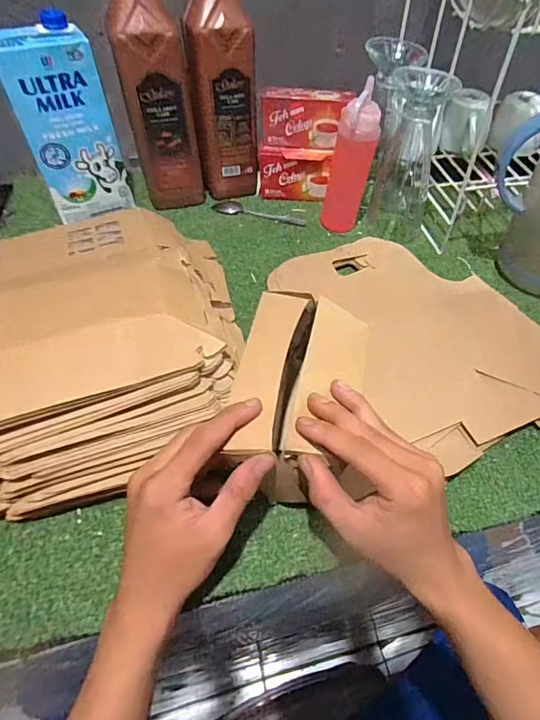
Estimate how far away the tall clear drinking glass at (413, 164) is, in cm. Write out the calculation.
Edge pixels: (428, 68), (379, 236)
True size ≈ 22.5 cm
Size in pixels = √((428 - 379)² + (236 - 68)²) = 175 px
Focal length ≈ 450 px
Distance from the camera = focal length · true size / size in pixels = 450 · 22.5 / 175 = 57.9 cm
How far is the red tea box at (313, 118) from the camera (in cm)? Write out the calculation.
Edge pixels: (261, 93), (353, 98)
True size ≈ 12.5 cm
Size in pixels = √((353 - 261)² + (98 - 93)²) = 92 px
Distance from the camera = focal length · true size / size in pixels = 450 · 12.5 / 92 = 61.1 cm
